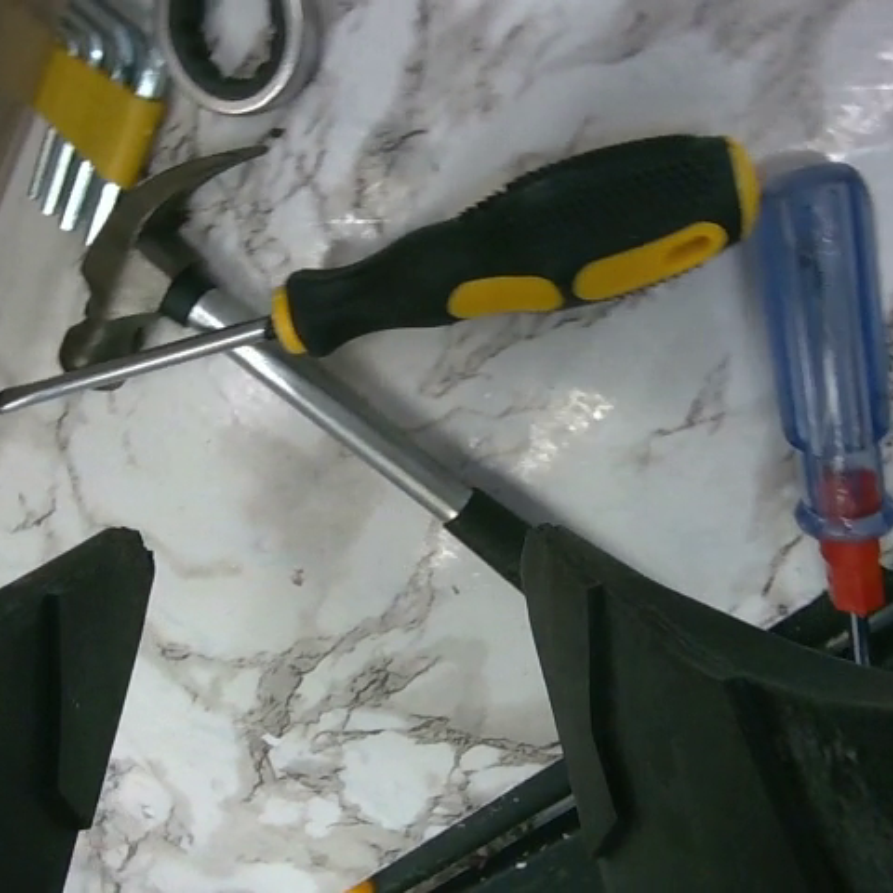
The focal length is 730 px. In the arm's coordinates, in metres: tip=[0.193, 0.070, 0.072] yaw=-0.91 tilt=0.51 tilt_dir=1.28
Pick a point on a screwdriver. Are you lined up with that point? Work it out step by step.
Screwdriver: pixel (813, 246)
Where the gripper would land: (401, 444)
Error right in the picture ≈ 0.084 m
Error up in the picture ≈ 0.055 m
Picture right, in the arm's axes = (cos(yaw), sin(yaw)) = (cos(-0.91), sin(-0.91)) = (0.614, -0.790)
Picture up, in the arm's axes = (-sin(yaw), cos(yaw)) = (0.790, 0.614)
Move = error right × picture right + error up × picture up = 0.084 × (0.614, -0.790) + 0.055 × (0.790, 0.614) = (0.095, -0.033) m
Goal = tip + move = (0.193, 0.070) + (0.095, -0.033) = (0.288, 0.037) m
Length of the move = √(0.095² + (-0.033)²) = 0.101 m
Lined up (within 0.02 m)? 0.101 ≥ 0.02, so no
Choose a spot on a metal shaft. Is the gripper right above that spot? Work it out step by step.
Metal shaft: pixel (147, 361)
Where the gripper would land: (401, 444)
Error right in the picture ≈ -0.063 m
Error up in the picture ≈ 0.021 m
Picture right, in the arm's axes = (cos(yaw), sin(yaw)) = (cos(-0.91), sin(-0.91)) = (0.614, -0.790)
Picture up, in the arm's axes = (-sin(yaw), cos(yaw)) = (0.790, 0.614)
Move = error right × picture right + error up × picture up = -0.063 × (0.614, -0.790) + 0.021 × (0.790, 0.614) = (-0.022, 0.063) m
Goal = tip + move = (0.193, 0.070) + (-0.022, 0.063) = (0.171, 0.133) m
Length of the move = √((-0.022)² + 0.063²) = 0.067 m
Lined up (within 0.02 m)? 0.067 ≥ 0.02, so no
